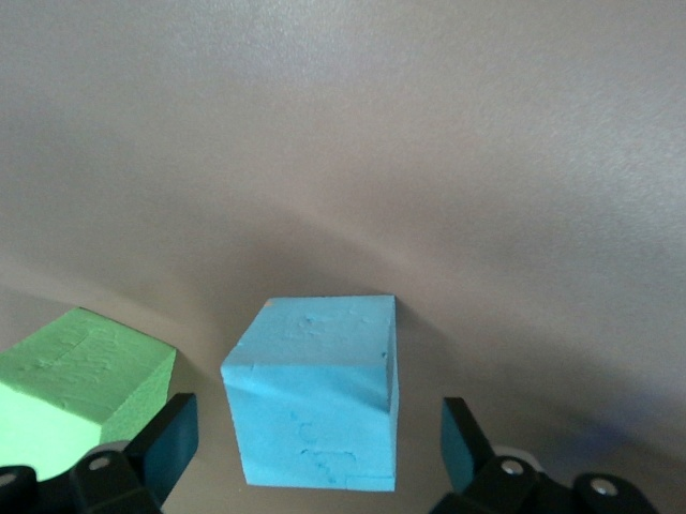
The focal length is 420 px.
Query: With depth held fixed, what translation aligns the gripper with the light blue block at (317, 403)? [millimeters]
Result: 0 millimeters left, 12 millimeters up
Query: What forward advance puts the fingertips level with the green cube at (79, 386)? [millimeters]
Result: around 19 millimeters
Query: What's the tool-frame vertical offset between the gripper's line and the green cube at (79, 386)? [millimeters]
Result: 5 millimeters up
